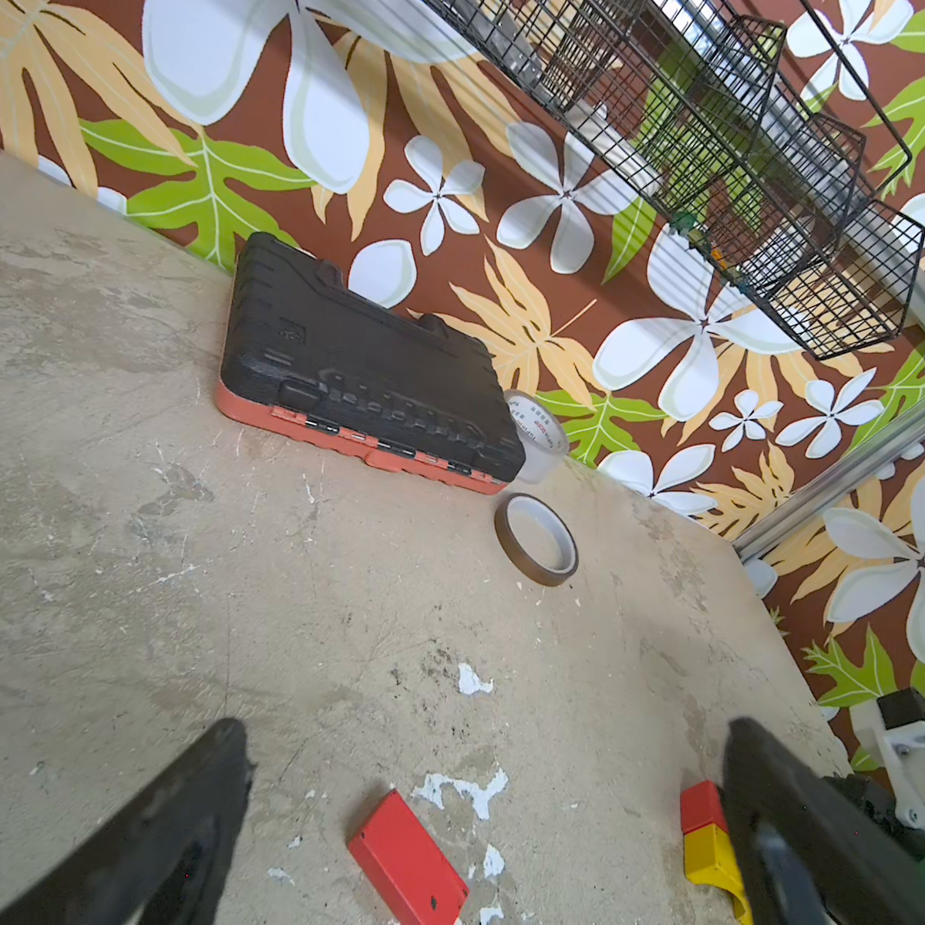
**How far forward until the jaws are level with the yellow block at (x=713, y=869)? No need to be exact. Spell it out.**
Five inches.

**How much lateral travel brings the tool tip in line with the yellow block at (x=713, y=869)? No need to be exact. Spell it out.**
Right by six inches.

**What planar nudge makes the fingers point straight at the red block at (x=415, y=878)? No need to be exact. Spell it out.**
Left by one inch / down by eight inches.

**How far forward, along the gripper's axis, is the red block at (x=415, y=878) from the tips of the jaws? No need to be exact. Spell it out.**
Three inches.

